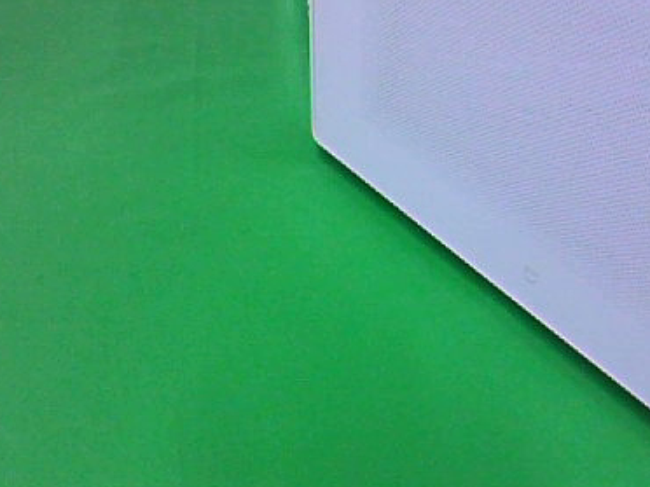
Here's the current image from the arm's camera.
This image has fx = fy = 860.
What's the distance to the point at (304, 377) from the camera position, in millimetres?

450

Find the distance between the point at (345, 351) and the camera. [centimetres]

46

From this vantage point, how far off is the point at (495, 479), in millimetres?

407

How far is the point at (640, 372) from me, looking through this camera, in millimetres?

419

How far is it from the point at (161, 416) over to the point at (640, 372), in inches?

9

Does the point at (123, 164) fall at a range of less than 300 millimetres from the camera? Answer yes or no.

no

